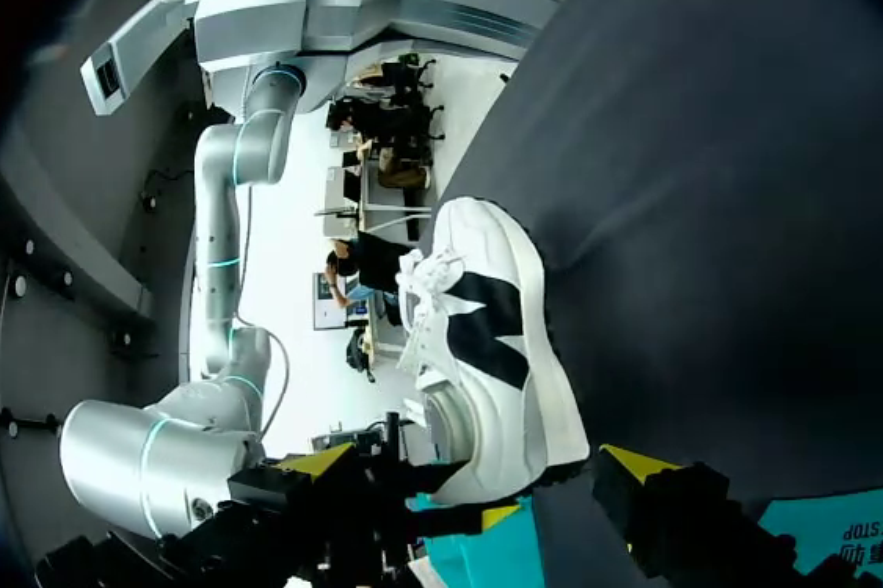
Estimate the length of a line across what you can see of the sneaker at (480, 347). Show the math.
Physical size ≈ 12.0 cm
Edge pixels: (402, 367), (546, 331)
Apparent size = √((546 − 402)² + (367 − 331)²) = 148 px
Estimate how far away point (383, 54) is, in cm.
57.7
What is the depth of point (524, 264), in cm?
27.1
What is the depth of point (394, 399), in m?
3.133
